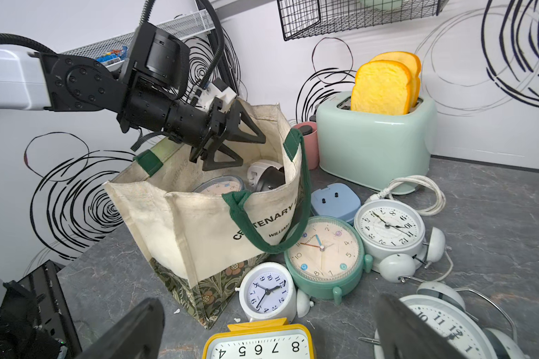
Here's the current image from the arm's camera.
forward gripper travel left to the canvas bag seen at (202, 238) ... 0.18 meters.
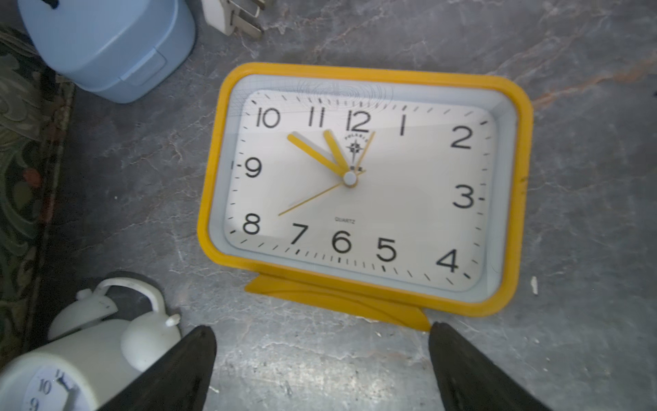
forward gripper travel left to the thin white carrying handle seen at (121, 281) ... 0.05 meters.
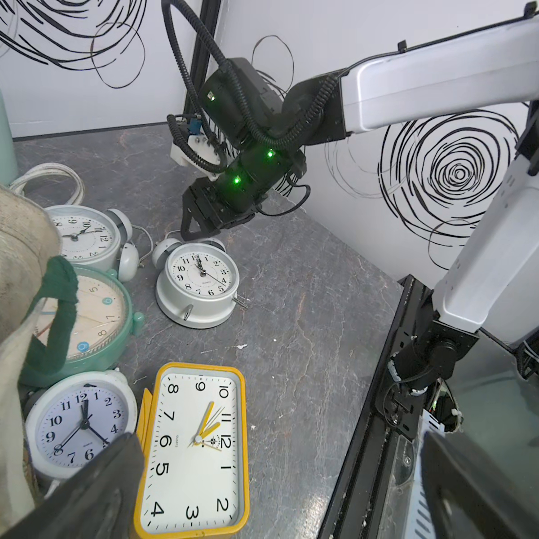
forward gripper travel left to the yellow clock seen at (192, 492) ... 0.10 meters.
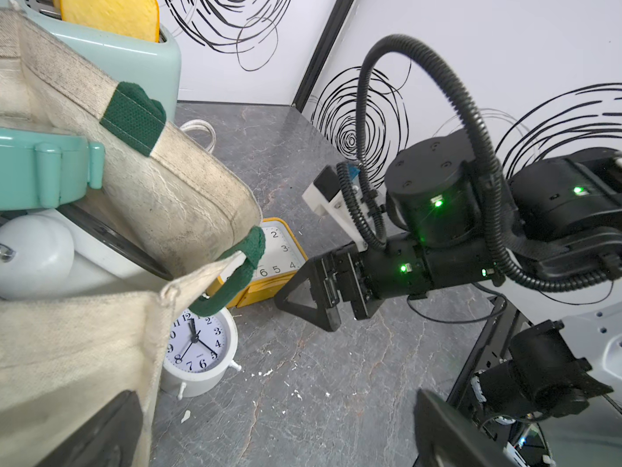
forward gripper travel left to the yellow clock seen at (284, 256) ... 0.30 meters.
